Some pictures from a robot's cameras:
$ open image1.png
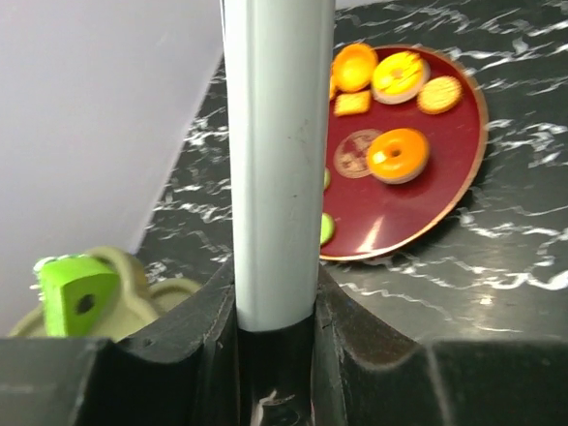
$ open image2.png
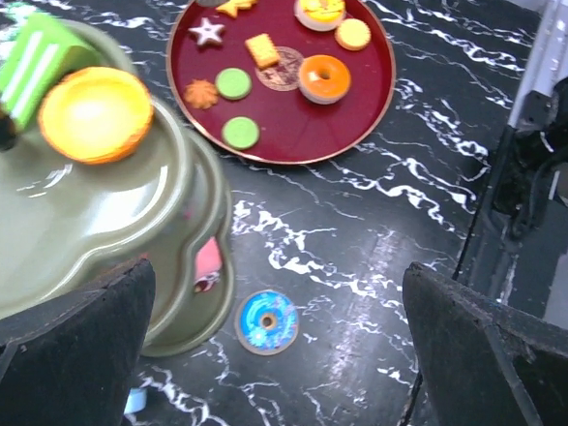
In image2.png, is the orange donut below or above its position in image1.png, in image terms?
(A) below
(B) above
(B)
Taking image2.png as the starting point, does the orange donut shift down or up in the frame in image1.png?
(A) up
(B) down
(B)
